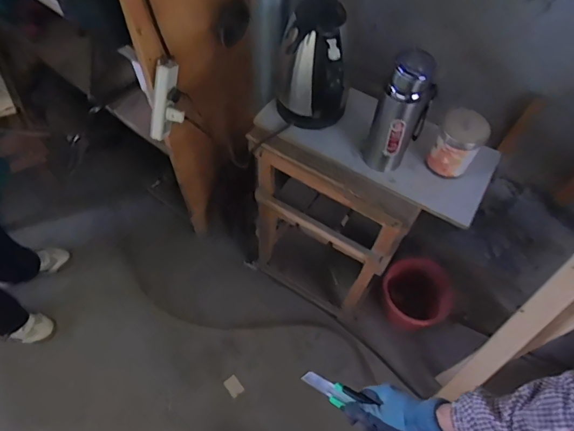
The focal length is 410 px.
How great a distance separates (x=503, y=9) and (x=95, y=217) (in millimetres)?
1409

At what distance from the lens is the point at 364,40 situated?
3.528 ft

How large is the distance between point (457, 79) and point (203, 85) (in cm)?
64.2

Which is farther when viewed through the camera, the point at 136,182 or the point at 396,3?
the point at 136,182

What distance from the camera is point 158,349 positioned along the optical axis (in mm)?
1295

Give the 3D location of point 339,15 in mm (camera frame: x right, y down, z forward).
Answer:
(93, -351, 719)

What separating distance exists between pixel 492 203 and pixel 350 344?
636 millimetres

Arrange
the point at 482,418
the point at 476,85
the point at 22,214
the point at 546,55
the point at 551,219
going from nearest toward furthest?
1. the point at 482,418
2. the point at 546,55
3. the point at 476,85
4. the point at 551,219
5. the point at 22,214

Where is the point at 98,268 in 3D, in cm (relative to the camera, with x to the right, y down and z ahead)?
(-67.2, 18.8, 146.1)

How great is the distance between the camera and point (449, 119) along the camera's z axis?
2.529ft

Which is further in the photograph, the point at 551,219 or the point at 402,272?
the point at 402,272

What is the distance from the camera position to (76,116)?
167.8cm

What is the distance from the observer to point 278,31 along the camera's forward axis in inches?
31.85

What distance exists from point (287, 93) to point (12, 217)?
1194 millimetres

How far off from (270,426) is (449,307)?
2.337 feet

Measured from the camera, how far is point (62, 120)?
171.1 cm

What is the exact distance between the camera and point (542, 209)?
3.659ft

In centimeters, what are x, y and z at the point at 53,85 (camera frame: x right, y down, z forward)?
(-90.4, -50.4, 158.0)

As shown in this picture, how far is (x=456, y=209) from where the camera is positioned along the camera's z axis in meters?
0.791

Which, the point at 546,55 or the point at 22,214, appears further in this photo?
the point at 22,214

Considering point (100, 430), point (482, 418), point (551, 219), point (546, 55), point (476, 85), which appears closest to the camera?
point (482, 418)

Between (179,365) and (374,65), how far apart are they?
3.485 ft

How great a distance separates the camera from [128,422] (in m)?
1.263
